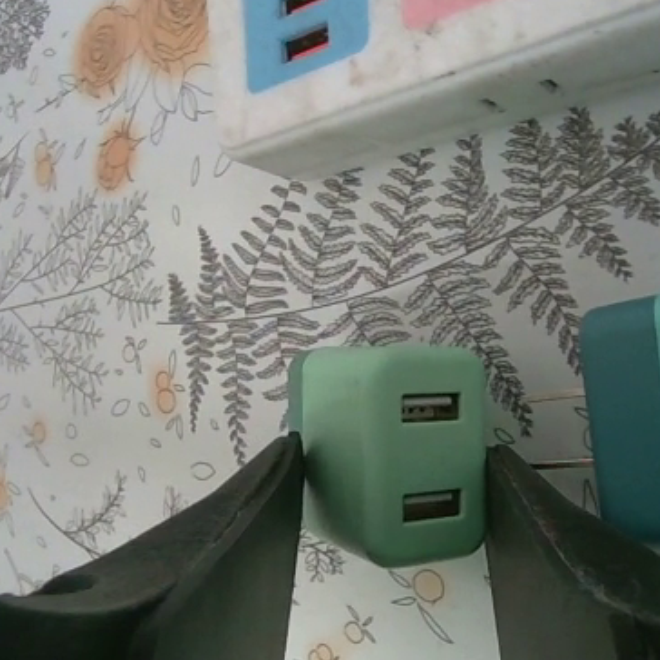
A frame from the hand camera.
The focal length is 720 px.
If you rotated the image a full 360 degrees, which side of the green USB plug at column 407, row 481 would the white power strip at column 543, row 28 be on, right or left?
Right
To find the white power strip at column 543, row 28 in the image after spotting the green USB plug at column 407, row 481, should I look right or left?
Right
